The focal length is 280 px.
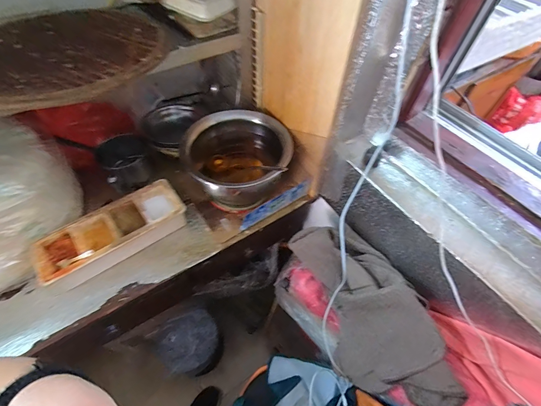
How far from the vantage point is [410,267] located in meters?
0.605

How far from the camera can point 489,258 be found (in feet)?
1.572

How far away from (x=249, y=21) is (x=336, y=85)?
0.894ft

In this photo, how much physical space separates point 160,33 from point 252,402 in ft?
2.824

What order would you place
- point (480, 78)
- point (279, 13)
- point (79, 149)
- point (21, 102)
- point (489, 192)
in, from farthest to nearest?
point (480, 78) > point (79, 149) > point (279, 13) > point (489, 192) > point (21, 102)

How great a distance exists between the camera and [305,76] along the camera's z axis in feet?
1.898

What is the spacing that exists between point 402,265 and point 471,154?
10.39 inches

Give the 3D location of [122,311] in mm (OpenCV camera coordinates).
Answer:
(-322, 236, 613)

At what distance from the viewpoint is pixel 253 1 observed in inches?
23.28

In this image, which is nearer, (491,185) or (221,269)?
(491,185)

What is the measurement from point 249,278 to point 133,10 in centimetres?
80.1

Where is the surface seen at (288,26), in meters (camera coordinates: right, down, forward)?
(0.035, -0.348, 0.555)

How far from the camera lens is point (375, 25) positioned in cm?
42.4

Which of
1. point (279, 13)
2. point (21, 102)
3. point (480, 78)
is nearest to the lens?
point (21, 102)

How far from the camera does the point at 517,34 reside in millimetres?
735

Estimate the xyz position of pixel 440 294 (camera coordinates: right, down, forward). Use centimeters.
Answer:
(33.6, 18.1, 55.7)

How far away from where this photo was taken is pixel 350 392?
0.706 m

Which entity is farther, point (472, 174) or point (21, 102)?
point (472, 174)

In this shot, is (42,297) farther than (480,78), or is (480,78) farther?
(480,78)

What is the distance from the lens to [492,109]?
55.11 inches

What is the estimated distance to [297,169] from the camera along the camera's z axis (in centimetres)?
70.9

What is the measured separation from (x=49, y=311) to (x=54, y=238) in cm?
14.7

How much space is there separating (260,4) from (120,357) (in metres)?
1.185
